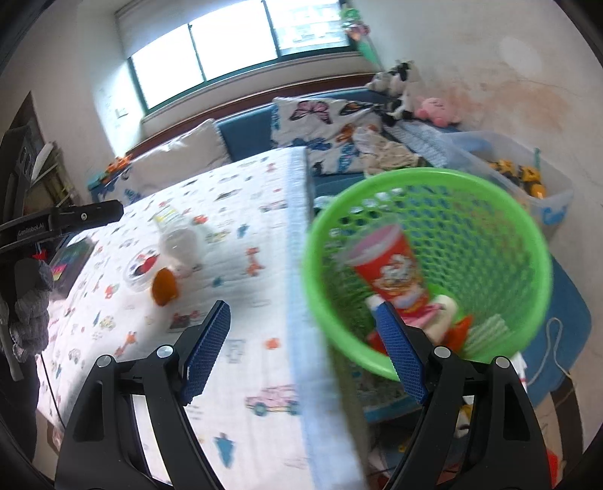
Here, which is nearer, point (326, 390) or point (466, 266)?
point (326, 390)

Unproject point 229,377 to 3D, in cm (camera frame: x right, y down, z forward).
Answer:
(-6.5, 12.0, 17.9)

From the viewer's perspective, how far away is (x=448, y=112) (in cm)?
77.6

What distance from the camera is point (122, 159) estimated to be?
4.022 feet

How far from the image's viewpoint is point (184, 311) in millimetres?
247

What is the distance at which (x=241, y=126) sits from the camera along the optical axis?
1.151 meters

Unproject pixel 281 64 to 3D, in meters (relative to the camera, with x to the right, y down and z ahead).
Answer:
(-0.169, -1.465, 1.469)

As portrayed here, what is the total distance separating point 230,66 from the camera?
5.017ft

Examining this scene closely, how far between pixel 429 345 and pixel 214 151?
130.1 cm

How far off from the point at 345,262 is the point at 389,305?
16.3 centimetres

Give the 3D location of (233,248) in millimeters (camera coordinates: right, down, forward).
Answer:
(-95, 4, 316)

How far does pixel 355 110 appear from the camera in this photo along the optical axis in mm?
1048

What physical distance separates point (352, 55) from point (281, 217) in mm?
1940

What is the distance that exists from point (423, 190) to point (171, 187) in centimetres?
65.1

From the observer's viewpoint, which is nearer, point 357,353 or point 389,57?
point 357,353

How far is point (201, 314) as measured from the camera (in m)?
0.240

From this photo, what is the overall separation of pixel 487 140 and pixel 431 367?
965 mm

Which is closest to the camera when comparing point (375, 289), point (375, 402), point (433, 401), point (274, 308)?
point (433, 401)

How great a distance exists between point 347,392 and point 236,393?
95 millimetres

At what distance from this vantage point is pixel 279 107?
1072 mm

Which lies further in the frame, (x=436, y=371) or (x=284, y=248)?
(x=284, y=248)

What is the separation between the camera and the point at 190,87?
1584mm

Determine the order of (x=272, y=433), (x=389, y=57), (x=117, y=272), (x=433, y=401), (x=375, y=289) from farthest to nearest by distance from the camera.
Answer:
(x=389, y=57)
(x=117, y=272)
(x=375, y=289)
(x=272, y=433)
(x=433, y=401)
